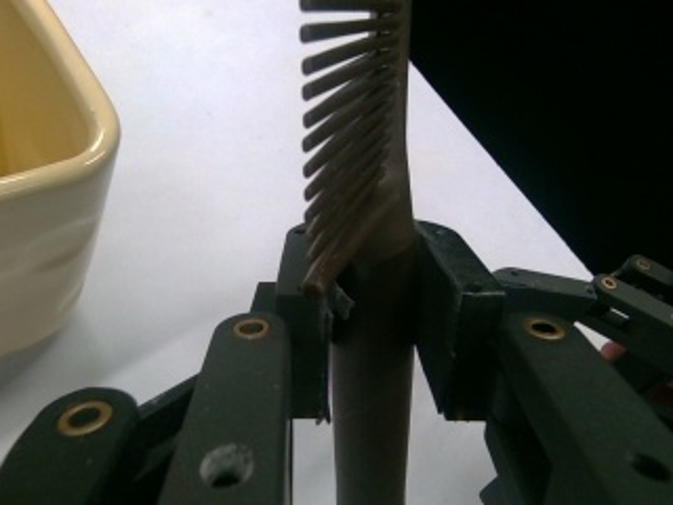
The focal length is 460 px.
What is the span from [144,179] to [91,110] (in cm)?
13.4

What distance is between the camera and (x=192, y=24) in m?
0.30

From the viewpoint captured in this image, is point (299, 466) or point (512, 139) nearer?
point (299, 466)

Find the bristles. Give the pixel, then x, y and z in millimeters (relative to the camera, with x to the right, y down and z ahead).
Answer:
(352, 127), at (3, -21, 78)

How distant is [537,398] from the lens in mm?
61

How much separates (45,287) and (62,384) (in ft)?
0.20

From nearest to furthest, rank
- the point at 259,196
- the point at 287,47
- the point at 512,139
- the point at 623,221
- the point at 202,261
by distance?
1. the point at 202,261
2. the point at 259,196
3. the point at 287,47
4. the point at 623,221
5. the point at 512,139

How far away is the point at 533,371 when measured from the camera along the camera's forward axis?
0.06 meters

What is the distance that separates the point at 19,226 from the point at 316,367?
70 millimetres

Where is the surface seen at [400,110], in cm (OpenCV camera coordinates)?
(1.1, -2.5, 8.2)

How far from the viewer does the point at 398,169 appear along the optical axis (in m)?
0.09

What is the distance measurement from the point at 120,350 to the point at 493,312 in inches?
6.36

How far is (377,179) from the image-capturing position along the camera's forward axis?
8.3cm

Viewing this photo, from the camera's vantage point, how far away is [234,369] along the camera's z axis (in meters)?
0.06

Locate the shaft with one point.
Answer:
(373, 356)

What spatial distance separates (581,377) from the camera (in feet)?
0.20

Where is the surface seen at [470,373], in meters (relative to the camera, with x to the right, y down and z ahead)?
(0.023, 0.021, 0.080)

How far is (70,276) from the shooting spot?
0.14 meters
